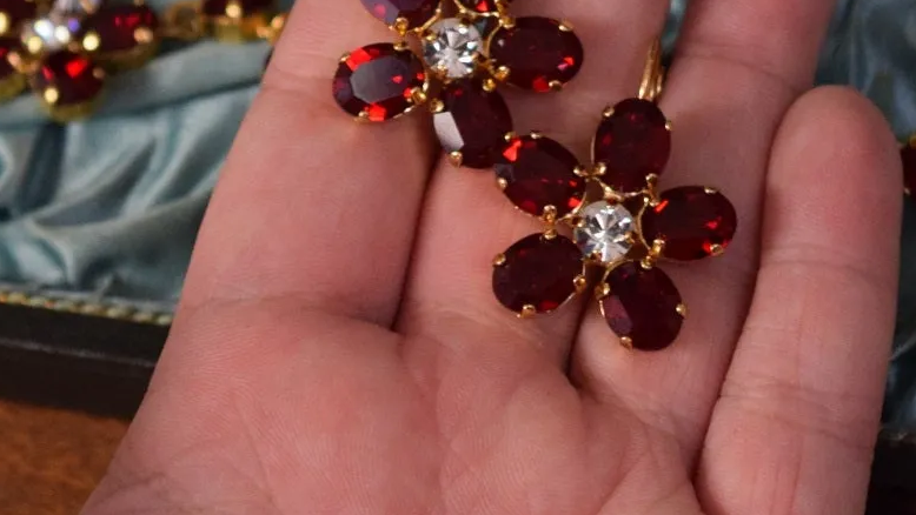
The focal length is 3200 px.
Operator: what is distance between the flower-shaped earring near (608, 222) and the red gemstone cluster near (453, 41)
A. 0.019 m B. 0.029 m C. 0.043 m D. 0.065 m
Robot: B
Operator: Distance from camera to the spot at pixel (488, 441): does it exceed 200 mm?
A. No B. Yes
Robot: B
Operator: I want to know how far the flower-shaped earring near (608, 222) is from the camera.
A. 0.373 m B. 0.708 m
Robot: A
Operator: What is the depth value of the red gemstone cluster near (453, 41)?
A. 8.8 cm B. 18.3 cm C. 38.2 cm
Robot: C
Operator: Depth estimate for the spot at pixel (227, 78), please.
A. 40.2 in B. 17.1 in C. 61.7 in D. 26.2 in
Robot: B
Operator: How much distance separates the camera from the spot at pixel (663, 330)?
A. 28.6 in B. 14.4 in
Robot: B
